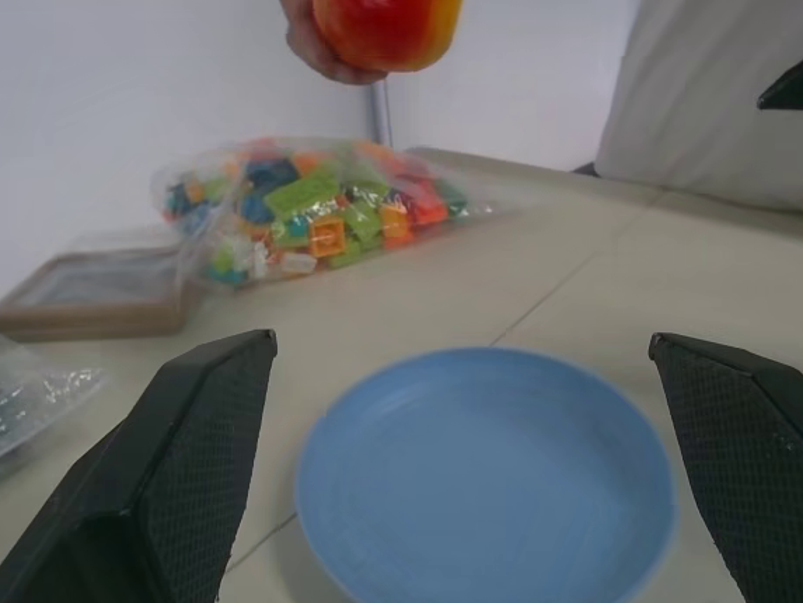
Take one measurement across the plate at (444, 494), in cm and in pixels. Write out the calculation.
Actual span ~ 18.8 cm
Edge pixels: (296, 494), (673, 494)
Span in pixels = 673 - 296 = 377 px
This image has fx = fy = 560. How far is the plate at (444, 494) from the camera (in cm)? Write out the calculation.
Depth = focal length * actual span / span in pixels = 560 * 18.8 / 377 = 27.9 cm
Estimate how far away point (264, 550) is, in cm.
28.9
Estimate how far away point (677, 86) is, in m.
0.63
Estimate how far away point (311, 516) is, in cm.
28.4
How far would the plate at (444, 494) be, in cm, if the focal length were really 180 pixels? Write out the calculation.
Depth = focal length * actual span / span in pixels = 180 * 18.8 / 377 = 9.0 cm
